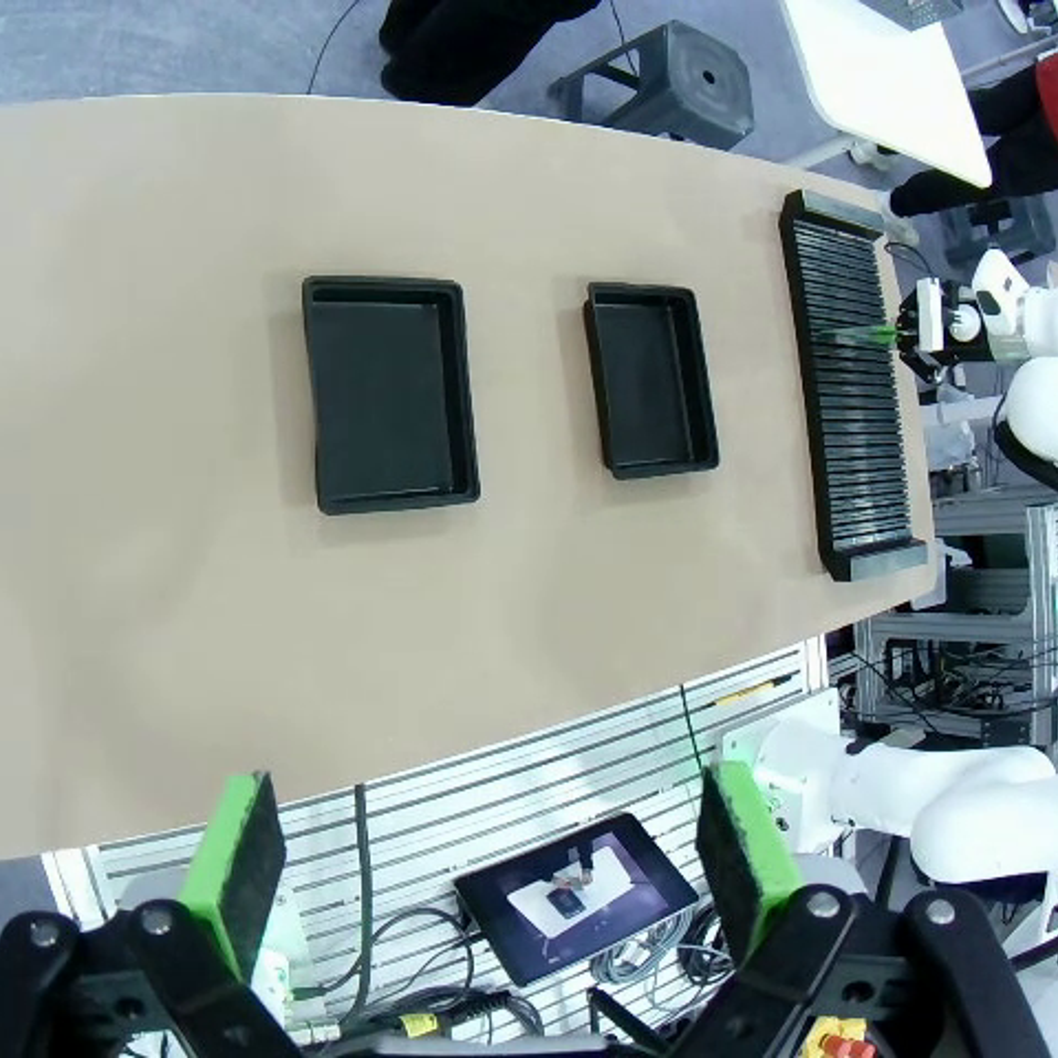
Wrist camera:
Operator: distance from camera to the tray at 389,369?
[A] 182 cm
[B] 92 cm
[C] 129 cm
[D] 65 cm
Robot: D
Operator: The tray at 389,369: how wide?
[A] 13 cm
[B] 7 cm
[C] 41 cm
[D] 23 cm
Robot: A
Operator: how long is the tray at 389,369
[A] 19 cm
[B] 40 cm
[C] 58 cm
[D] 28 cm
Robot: A
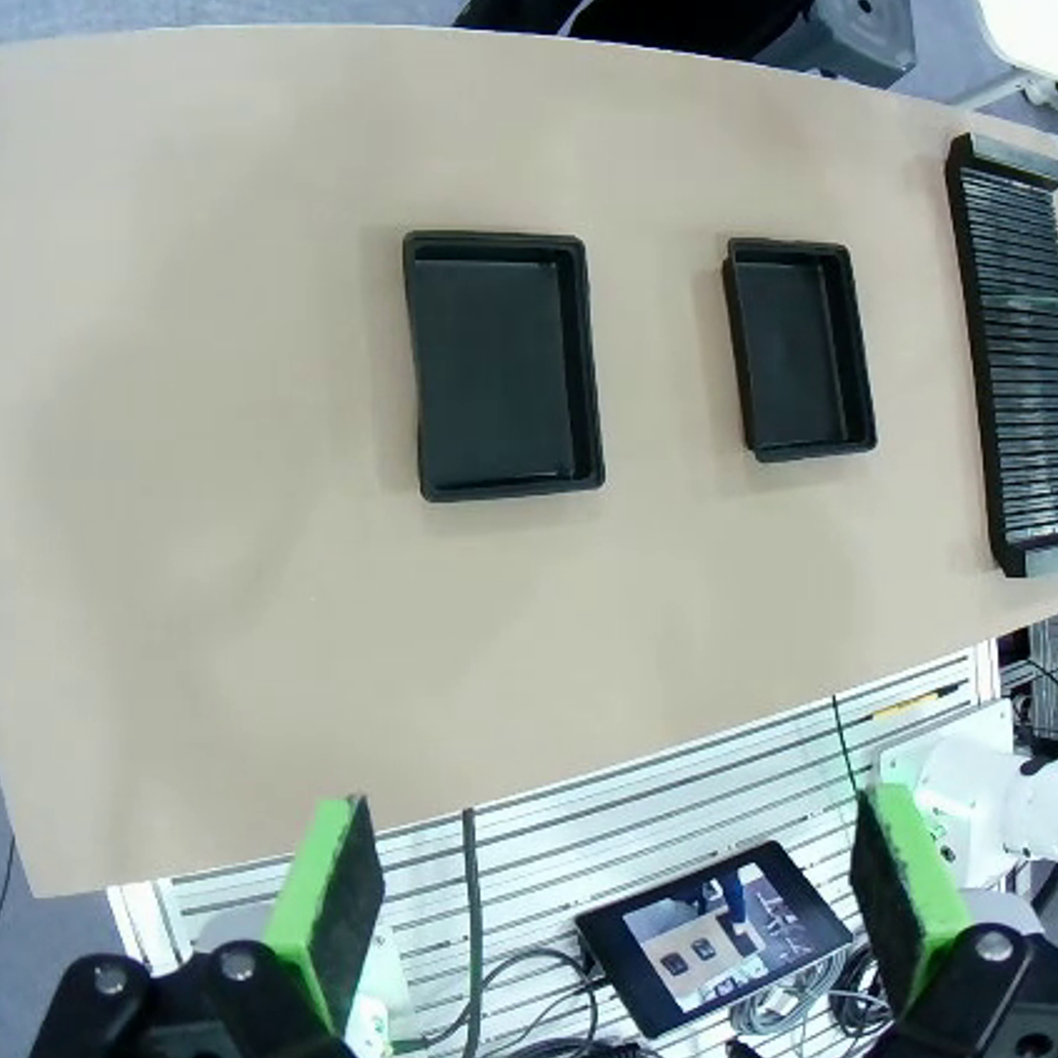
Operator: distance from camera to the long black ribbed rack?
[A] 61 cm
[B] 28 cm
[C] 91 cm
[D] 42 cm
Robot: C
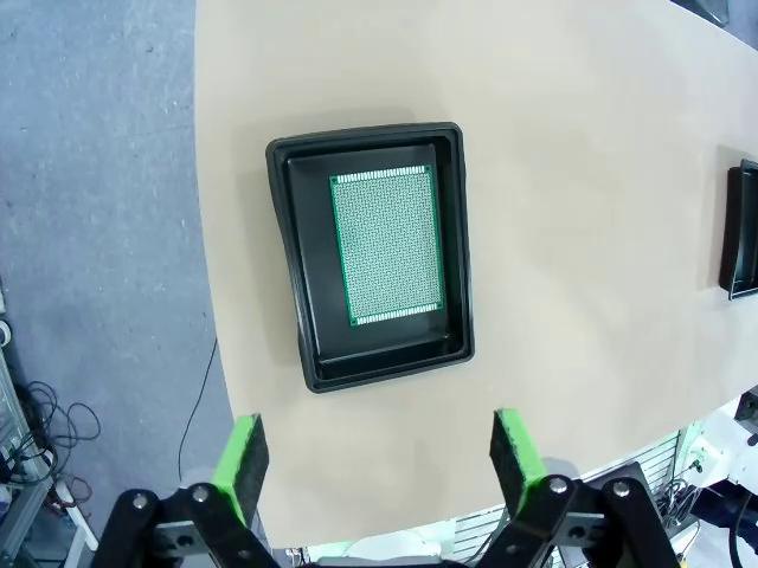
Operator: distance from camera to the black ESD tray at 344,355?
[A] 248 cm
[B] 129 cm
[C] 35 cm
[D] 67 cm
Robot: C
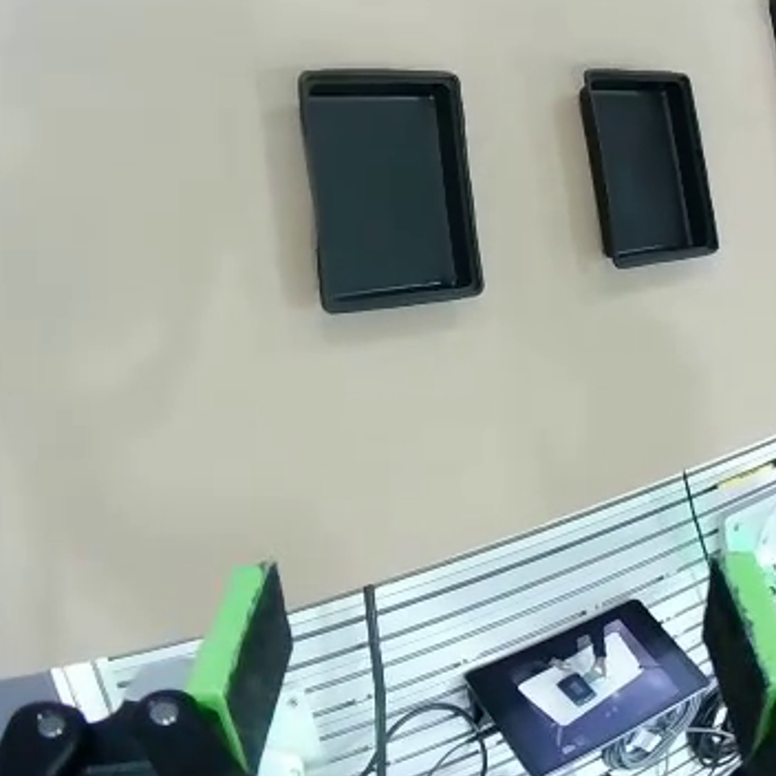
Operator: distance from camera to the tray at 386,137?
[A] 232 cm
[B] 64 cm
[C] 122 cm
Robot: B
